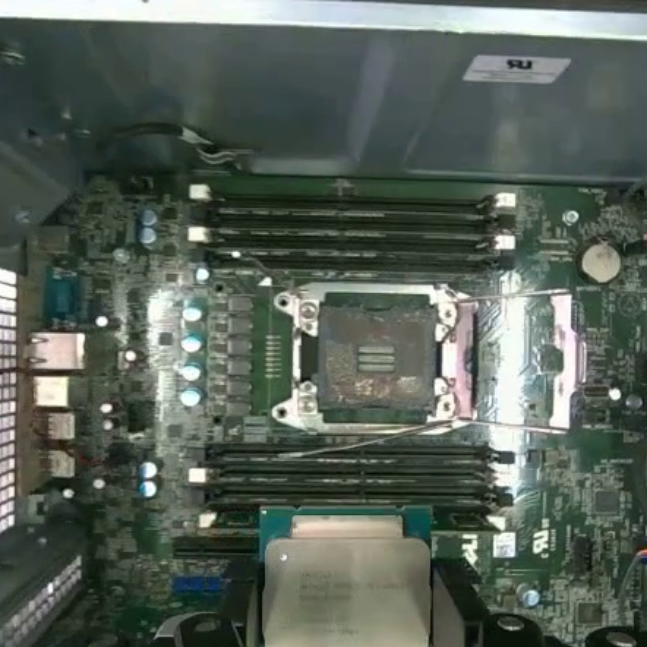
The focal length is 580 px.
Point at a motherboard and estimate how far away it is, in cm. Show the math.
Pixel: (256, 343)
Edge pixels: (34, 403), (646, 411)
Apparent size = sqrt((646 - 34)**2 + (411 - 403)**2) = 612 px
Physical size ~ 30.6 cm
Depth = focal length * physical size / apparent size = 580 * 30.6 / 612 = 29.0 cm
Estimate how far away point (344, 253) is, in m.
0.296
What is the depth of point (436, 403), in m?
0.292
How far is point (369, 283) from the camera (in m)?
0.297
